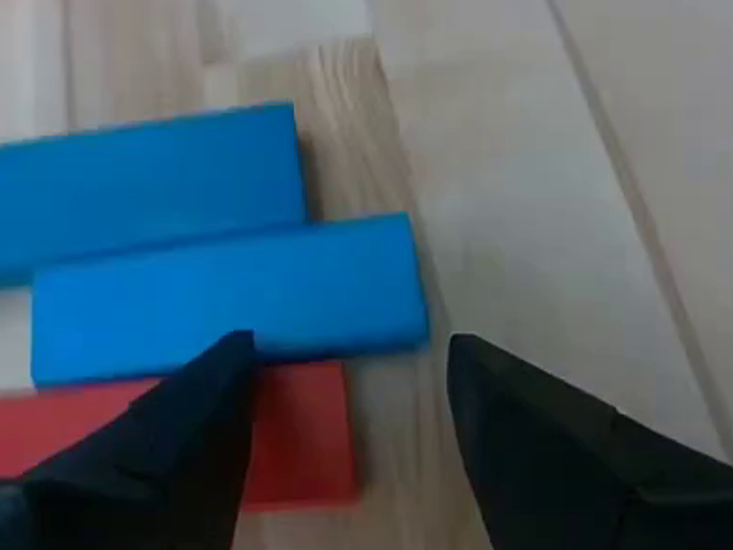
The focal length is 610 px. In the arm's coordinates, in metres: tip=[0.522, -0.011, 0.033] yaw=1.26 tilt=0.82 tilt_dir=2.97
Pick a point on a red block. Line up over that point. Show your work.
Red block: at (313, 436)
Spot straight below the gripper: (357, 365)
Gap right in the image ≈ -0.007 m
Gap up in the image ≈ -0.013 m
Image right, in the arm's axes = (cos(yaw), sin(yaw)) = (cos(1.26), sin(1.26)) = (0.306, 0.952)
Image up, in the arm's axes = (-sin(yaw), cos(yaw)) = (-0.952, 0.306)
Move = gap right * image right + gap up * image up = -0.007 * (0.306, 0.952) + (-0.013) * (-0.952, 0.306) = (0.010, -0.011) m
Goal = tip + move = (0.522, -0.011) + (0.010, -0.011) = (0.532, -0.022) m
Length of the move = sqrt(0.010^2 + (-0.011)^2) = 0.015 m
Lined up to begin with (within 0.02 m)? 0.015 < 0.02, so yes
